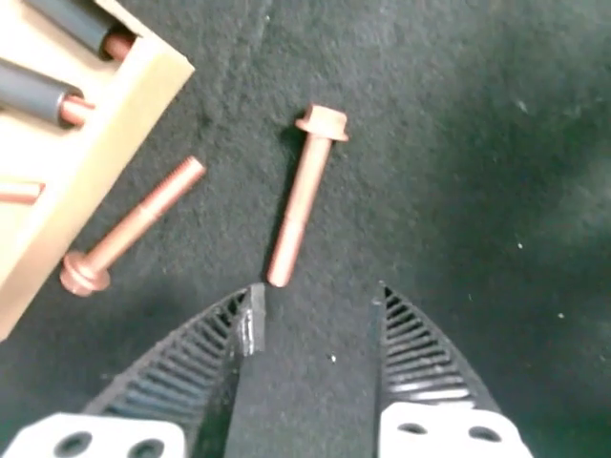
Q: From the camera, how far is point (384, 37)? I need it in mm. No need to be exact.
A: 151 millimeters
Q: How much more remote from the camera is point (288, 420) than point (199, 176)? I need it in mm. No need to be exact.
A: 27 millimeters
Q: Is point (57, 356) or is point (230, 304) the farther one from the camera?
A: Point (57, 356)
Q: Is point (386, 398) or point (462, 267) the nearer one?
A: Point (386, 398)
